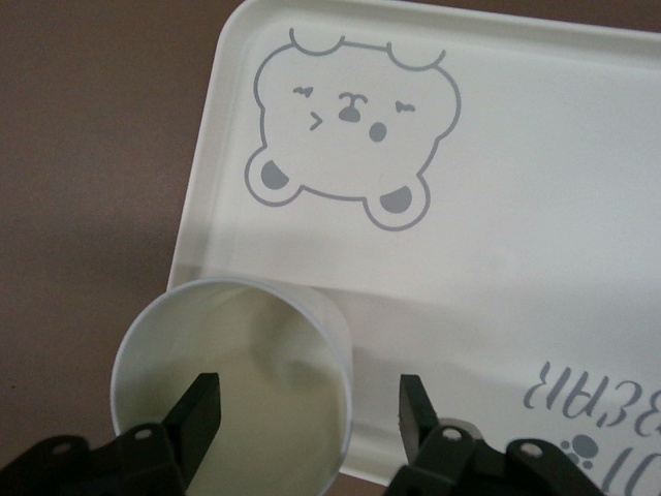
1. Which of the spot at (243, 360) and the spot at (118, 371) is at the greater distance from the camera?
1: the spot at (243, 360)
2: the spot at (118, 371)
1: the spot at (243, 360)
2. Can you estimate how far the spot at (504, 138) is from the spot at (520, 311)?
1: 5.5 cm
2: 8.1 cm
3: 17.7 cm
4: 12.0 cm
2: 8.1 cm
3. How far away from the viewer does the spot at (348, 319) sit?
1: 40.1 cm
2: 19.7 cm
2: 19.7 cm
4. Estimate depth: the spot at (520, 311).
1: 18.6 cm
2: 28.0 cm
1: 18.6 cm
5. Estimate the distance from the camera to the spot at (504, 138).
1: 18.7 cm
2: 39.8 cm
1: 18.7 cm
